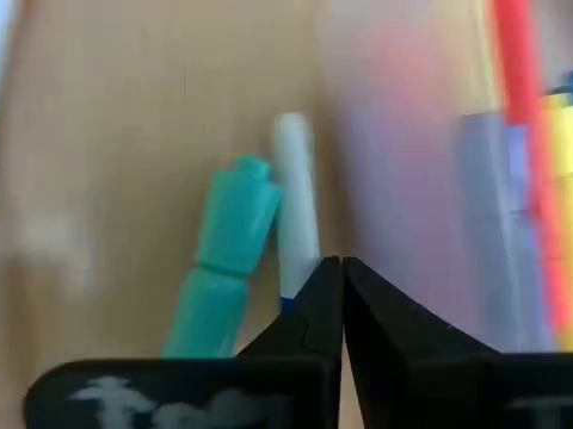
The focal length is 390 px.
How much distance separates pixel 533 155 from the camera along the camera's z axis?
0.431 feet

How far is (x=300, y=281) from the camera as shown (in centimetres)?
10.4

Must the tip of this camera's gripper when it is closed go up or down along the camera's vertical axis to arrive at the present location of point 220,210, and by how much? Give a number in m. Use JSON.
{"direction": "up", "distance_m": 0.019}

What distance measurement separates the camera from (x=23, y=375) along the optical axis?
0.309ft

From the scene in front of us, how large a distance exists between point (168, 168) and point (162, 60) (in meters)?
0.029

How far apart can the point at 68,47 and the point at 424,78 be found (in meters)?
0.103

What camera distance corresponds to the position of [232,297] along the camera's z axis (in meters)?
0.098

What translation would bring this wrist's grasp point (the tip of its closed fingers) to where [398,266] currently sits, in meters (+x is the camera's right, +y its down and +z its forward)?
(0.018, -0.001, 0.014)

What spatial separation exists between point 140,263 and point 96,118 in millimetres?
38

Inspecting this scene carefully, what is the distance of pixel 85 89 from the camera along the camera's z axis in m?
0.098

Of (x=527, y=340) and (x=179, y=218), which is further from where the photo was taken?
(x=527, y=340)

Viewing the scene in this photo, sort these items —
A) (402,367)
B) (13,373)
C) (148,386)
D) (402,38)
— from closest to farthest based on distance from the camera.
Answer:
(148,386), (402,367), (13,373), (402,38)

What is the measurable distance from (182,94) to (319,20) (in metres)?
0.048

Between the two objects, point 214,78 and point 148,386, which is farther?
point 214,78

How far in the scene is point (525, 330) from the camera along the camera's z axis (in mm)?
129

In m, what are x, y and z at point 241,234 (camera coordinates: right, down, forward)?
(-0.011, 0.005, 0.099)

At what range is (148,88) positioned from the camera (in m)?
0.102

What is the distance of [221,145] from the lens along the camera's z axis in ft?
0.355

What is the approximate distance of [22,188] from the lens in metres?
0.094

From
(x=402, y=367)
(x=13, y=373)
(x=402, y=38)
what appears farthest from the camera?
(x=402, y=38)

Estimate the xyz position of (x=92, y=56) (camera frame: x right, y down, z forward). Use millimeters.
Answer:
(-48, -39, 98)

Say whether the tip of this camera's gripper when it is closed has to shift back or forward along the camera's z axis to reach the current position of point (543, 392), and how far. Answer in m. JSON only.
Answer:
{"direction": "back", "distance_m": 0.074}

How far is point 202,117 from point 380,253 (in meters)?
0.066

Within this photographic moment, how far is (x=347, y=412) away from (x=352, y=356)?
0.038 metres

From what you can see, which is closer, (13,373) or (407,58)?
(13,373)

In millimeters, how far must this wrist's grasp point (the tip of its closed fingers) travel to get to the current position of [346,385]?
37

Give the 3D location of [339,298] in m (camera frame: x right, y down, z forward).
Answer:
(0.011, 0.017, 0.079)
